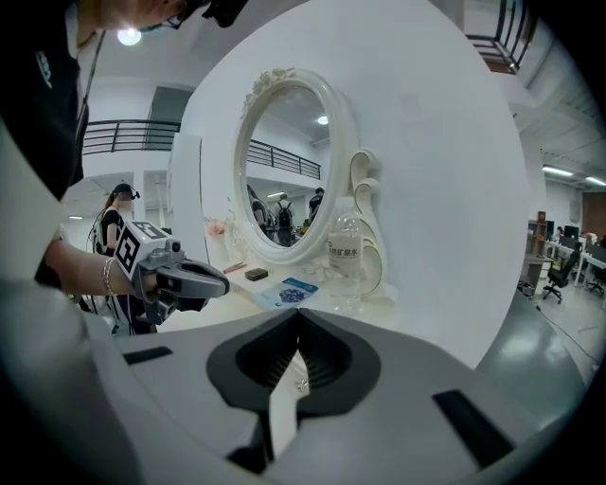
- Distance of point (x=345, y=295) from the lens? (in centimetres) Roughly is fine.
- 26 cm
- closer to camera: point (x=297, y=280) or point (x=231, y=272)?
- point (x=297, y=280)
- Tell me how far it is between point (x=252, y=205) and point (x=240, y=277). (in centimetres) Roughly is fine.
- 30 cm
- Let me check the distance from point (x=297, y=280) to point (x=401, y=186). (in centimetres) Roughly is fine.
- 37 cm
